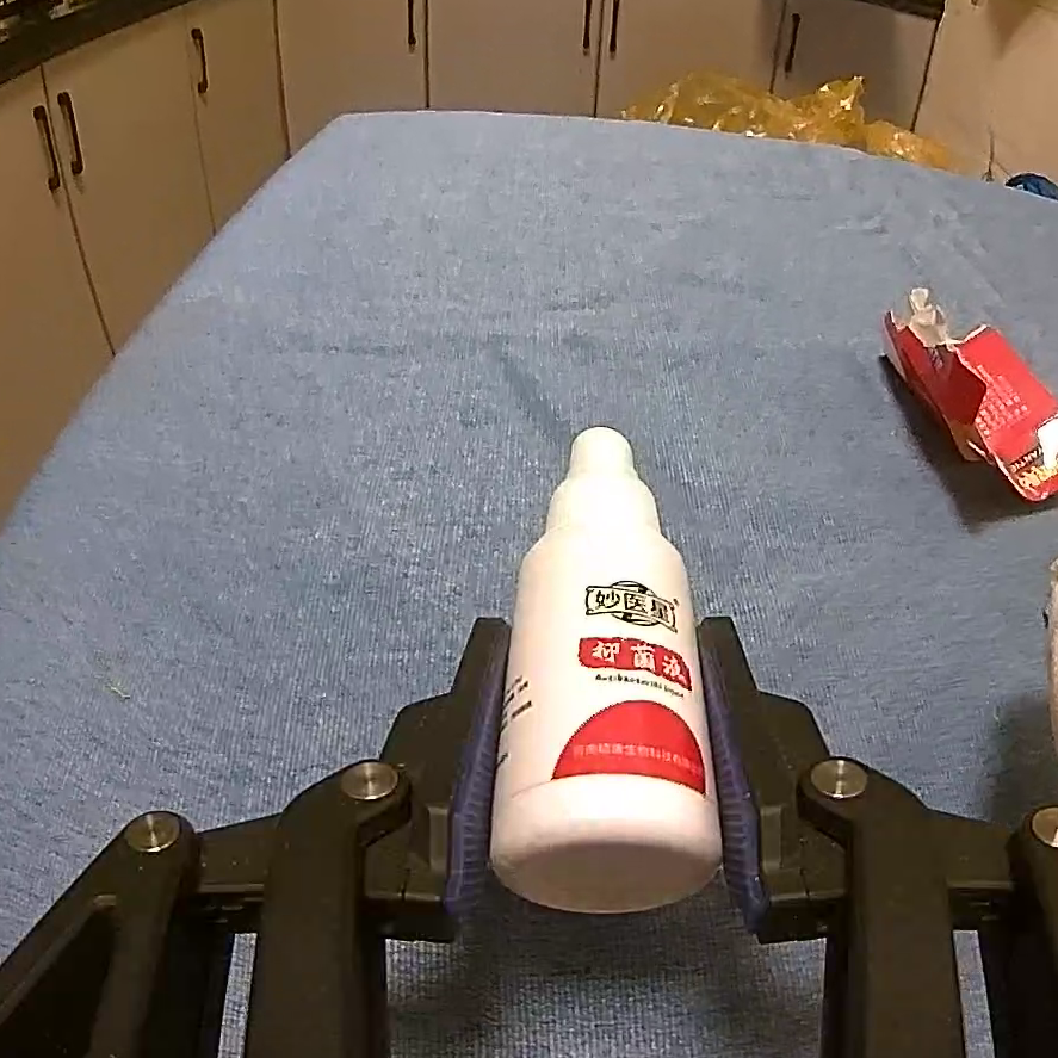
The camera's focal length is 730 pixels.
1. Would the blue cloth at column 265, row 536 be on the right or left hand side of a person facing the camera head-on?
right
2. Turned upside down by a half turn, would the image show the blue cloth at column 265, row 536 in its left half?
no
